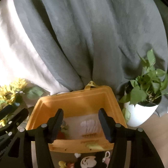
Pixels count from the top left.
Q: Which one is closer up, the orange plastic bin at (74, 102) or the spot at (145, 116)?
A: From the camera's viewpoint, the closer of the orange plastic bin at (74, 102) and the spot at (145, 116) is the spot at (145, 116).
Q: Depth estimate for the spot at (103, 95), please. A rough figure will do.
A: The spot at (103, 95) sits 283 millimeters from the camera.
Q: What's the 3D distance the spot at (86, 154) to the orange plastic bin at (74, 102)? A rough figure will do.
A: The distance of the spot at (86, 154) from the orange plastic bin at (74, 102) is about 210 millimeters.
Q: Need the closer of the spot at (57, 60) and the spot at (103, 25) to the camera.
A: When the spot at (57, 60) and the spot at (103, 25) are compared by distance to the camera, the closer is the spot at (103, 25).
